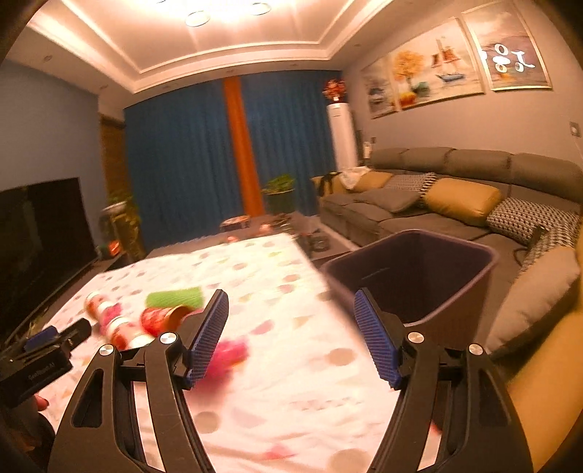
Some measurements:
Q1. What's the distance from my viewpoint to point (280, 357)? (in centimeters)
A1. 25.9

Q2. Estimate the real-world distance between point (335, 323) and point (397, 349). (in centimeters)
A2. 25.2

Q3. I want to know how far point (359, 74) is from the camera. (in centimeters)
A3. 259.1

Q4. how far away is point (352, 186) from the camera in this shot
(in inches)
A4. 101.6

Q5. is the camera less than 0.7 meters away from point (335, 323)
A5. yes

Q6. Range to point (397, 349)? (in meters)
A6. 0.067

